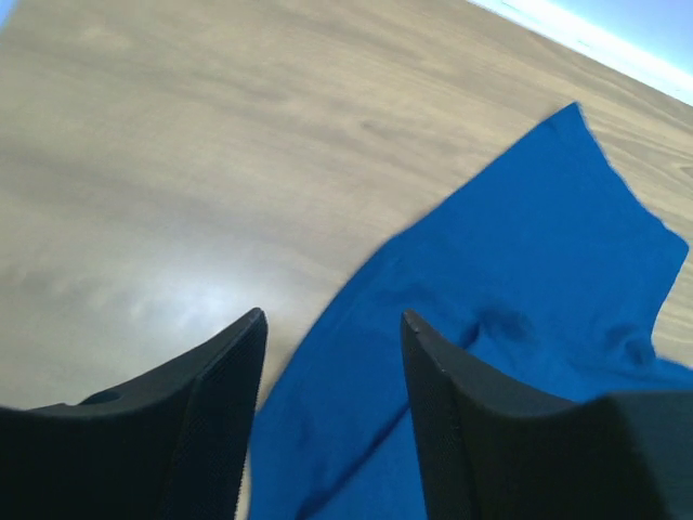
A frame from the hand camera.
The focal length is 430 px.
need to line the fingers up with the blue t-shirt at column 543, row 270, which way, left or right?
It's right for the blue t-shirt at column 543, row 270.
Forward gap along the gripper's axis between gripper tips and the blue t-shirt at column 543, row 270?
11.7 cm forward.
